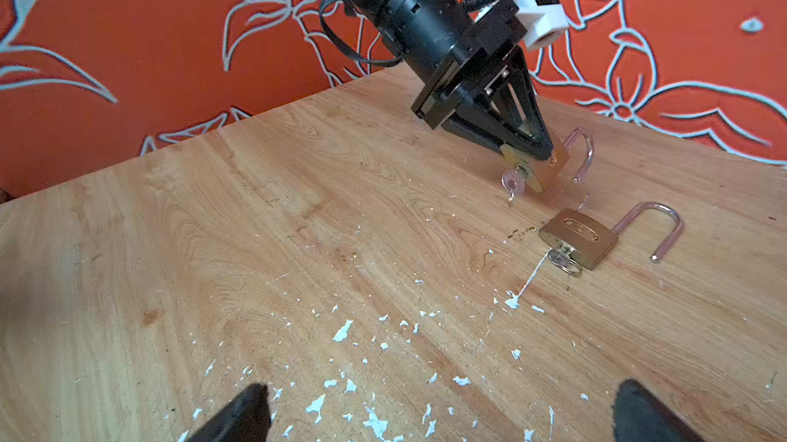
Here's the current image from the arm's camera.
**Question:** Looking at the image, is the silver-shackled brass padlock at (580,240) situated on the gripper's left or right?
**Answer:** right

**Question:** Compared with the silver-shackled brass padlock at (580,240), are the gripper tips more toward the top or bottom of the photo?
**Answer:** bottom

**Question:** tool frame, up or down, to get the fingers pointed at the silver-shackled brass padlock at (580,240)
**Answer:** down

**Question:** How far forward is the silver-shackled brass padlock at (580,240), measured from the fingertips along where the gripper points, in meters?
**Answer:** 0.214

